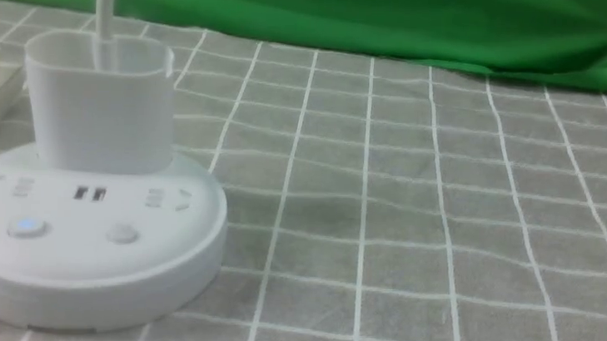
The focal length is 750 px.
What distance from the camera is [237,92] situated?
550 millimetres

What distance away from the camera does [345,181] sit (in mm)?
457

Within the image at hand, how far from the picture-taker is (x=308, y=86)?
0.572 metres

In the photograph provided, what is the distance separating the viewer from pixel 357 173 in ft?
1.540

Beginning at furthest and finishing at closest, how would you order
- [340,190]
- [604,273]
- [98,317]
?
[340,190], [604,273], [98,317]

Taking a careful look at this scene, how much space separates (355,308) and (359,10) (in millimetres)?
337

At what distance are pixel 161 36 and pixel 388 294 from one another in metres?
0.345

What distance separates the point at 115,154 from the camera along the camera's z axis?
0.381 meters

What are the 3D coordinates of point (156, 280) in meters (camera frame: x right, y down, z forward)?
(-0.064, 0.048, 0.331)

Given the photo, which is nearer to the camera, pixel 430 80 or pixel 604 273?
pixel 604 273

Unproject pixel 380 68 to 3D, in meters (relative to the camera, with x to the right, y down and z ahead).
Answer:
(0.063, -0.082, 0.617)

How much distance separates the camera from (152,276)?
329mm

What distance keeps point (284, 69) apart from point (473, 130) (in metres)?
0.157

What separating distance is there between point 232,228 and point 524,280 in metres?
0.157

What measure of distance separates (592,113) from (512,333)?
28.7 centimetres

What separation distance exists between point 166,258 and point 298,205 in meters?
0.112

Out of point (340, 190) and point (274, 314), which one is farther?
point (340, 190)

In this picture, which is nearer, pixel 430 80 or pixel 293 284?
pixel 293 284

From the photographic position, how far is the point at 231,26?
642 millimetres

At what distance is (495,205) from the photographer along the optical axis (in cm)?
45.2

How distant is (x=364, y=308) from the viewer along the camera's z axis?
36.0 cm

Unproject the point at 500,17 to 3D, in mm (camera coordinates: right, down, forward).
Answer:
(159, -123, 616)

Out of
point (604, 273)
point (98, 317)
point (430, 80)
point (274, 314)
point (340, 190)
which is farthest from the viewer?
point (430, 80)
